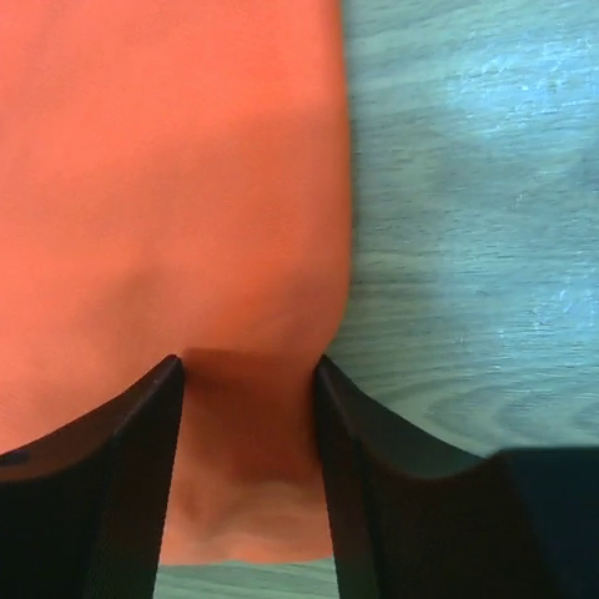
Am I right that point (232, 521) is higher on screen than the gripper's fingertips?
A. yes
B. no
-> B
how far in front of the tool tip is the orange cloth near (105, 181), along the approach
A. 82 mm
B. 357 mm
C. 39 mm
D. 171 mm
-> C
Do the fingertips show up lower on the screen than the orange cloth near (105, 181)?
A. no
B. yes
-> B
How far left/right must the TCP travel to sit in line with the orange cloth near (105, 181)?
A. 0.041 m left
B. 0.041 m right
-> A
